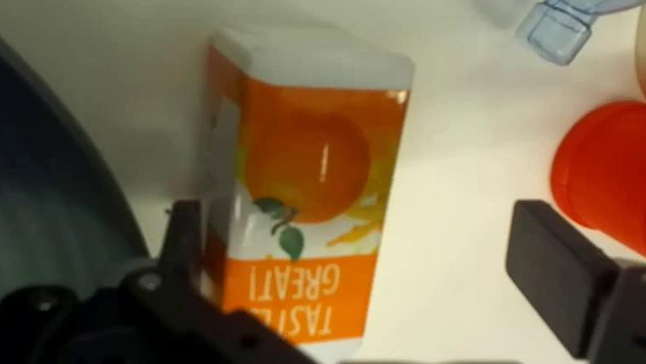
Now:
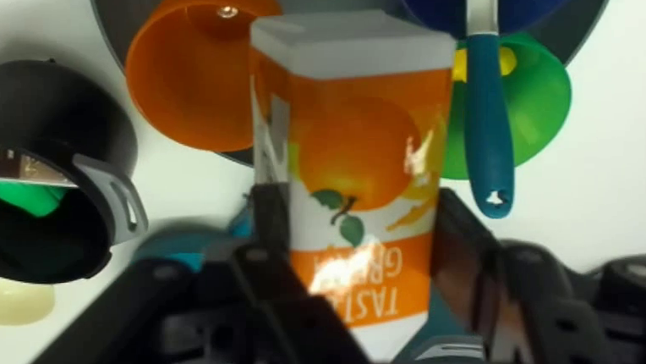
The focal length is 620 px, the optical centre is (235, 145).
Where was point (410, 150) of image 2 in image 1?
moved
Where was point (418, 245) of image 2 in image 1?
moved
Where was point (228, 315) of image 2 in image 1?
on the gripper
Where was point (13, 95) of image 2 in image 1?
out of view
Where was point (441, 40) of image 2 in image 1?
moved
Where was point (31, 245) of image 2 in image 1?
out of view
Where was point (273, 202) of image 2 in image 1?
on the gripper
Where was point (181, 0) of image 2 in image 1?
out of view
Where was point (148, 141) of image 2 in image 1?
out of view
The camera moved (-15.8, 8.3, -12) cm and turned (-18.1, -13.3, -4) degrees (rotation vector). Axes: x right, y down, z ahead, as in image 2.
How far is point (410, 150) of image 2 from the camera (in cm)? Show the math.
Same point in image 1: it moved, so can't triangulate
Depth by eye ≈ 14.9 cm
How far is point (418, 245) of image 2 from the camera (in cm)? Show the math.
Same point in image 1: it moved, so can't triangulate
Depth by eye ≈ 15.8 cm
